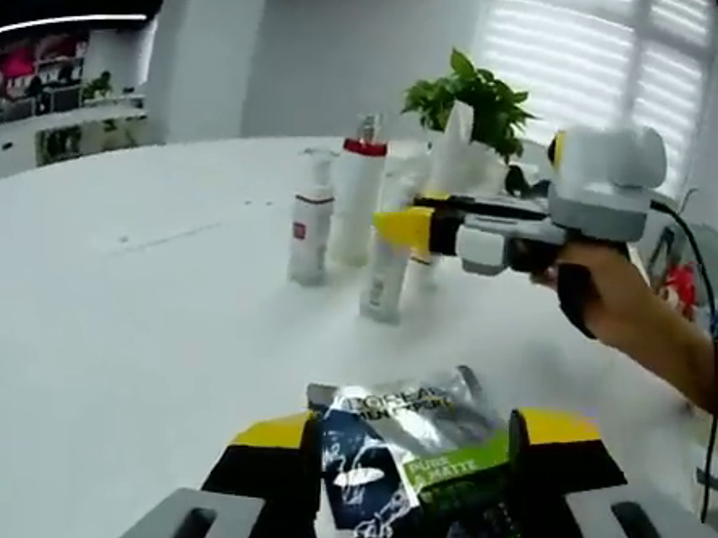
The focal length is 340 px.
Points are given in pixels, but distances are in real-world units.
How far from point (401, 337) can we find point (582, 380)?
0.171m

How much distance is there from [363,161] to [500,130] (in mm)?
707

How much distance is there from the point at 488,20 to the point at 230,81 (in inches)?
83.78

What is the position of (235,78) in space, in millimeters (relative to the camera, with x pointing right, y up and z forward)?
(-1112, 1596, 2491)

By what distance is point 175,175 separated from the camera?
56.1cm

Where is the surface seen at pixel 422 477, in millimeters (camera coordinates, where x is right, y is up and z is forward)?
(30, -113, 160)

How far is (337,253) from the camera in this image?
373 millimetres

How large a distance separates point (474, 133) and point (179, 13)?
261.7 cm

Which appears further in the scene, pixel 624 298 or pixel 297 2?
pixel 297 2

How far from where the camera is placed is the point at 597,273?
7.19 inches

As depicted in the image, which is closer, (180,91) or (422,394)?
(422,394)

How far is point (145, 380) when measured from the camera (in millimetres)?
187

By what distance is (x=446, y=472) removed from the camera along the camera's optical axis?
0.163 metres

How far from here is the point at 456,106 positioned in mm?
260

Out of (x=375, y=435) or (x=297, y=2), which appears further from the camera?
(x=297, y=2)

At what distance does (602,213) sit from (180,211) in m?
0.473

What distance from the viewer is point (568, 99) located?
179.3 cm

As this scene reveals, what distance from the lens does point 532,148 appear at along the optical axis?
2.006 metres

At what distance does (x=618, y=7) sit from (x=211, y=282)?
2788mm

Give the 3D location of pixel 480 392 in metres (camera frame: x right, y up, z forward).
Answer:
(0.084, -0.089, 0.223)

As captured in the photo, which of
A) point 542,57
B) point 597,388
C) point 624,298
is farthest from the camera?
point 542,57

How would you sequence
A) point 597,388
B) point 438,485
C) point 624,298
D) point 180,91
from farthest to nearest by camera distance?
1. point 180,91
2. point 597,388
3. point 624,298
4. point 438,485

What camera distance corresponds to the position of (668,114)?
4.544ft
